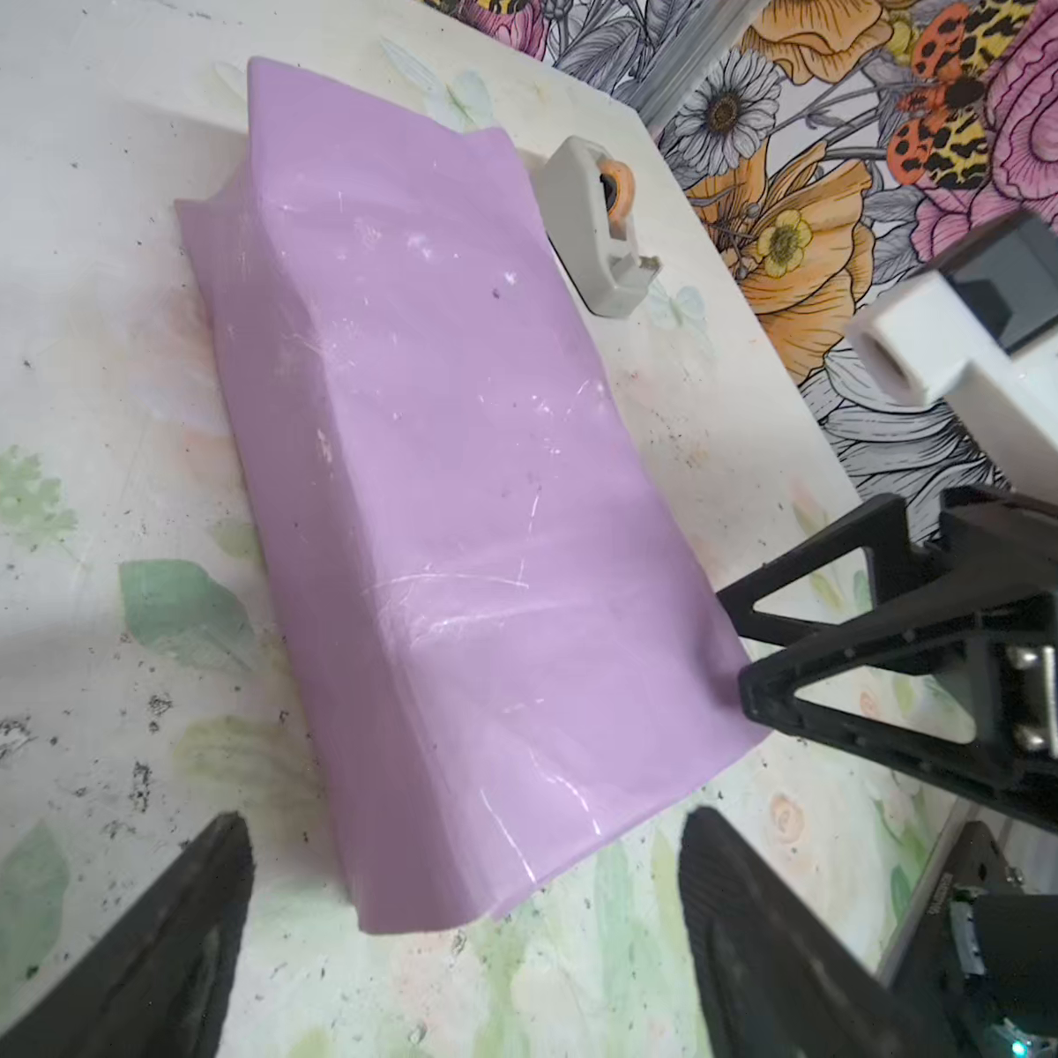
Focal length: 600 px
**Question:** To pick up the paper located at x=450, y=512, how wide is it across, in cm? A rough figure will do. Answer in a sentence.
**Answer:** The estimated width of the paper located at x=450, y=512 is 15 cm.

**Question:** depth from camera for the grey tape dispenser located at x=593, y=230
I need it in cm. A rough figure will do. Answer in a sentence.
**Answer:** The grey tape dispenser located at x=593, y=230 has a depth from the camera of 42 cm.

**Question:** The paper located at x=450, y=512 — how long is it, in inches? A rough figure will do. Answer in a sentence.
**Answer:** The actual length of the paper located at x=450, y=512 is close to 10 in.

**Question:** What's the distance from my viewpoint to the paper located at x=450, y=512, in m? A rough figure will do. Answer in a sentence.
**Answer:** Seen from the camera, the paper located at x=450, y=512 lies at a depth of 0.18 m.

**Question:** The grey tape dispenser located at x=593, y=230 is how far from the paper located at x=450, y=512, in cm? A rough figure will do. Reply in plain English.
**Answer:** Straight-line distance, the paper located at x=450, y=512 to the grey tape dispenser located at x=593, y=230: 33 cm.

